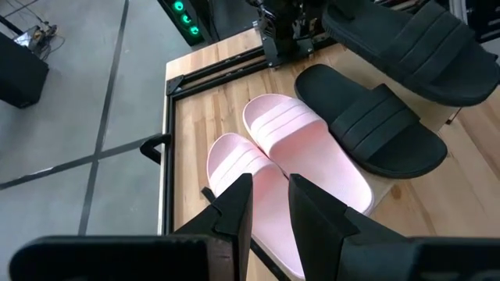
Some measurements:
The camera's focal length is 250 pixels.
Q1. Along the direction of approach, how far does the shelved black slide @ column 393, row 147 lie ahead of the tips?
A1. roughly 20.9 cm

Q2. how far in front of the tool tip is the wide ribbed strap @ column 291, row 116, along the approach
A2. roughly 26.0 cm

Q3. how much left or right till im lined up with the shelved black slide @ column 393, row 147
A3. 17.3 cm right

Q4. Please say whether the wide ribbed strap @ column 291, row 116 lies to the right of the robot's hand. Return a boolean.
A4. true

